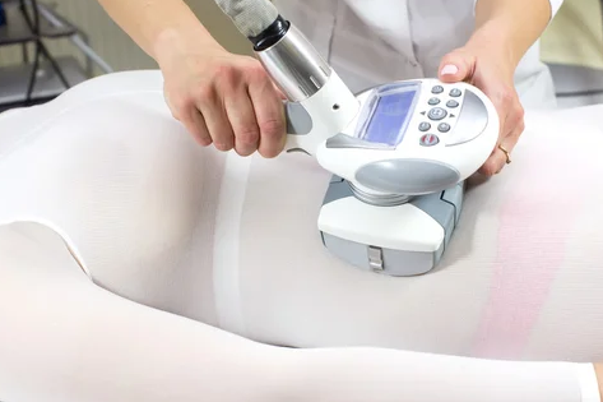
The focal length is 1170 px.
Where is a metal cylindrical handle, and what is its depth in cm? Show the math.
Position in the image: (296, 65)
Edges: (276, 42), (316, 91)
Apparent span = √((316 − 276)² + (91 − 42)²) = 63 px
True span ≈ 5.1 cm
Depth = focal length × true span ÷ apparent span = 1170 × 5.1 ÷ 63 = 94.7 cm
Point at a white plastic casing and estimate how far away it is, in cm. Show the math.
Position in the image: (411, 147)
Edges: (316, 153), (497, 123)
Apparent span = √((497 − 316)² + (153 − 123)²) = 183 px
True span ≈ 15.5 cm
Depth = focal length × true span ÷ apparent span = 1170 × 15.5 ÷ 183 = 99.1 cm
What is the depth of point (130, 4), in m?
1.221
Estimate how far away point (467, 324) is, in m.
1.038
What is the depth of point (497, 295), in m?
1.033
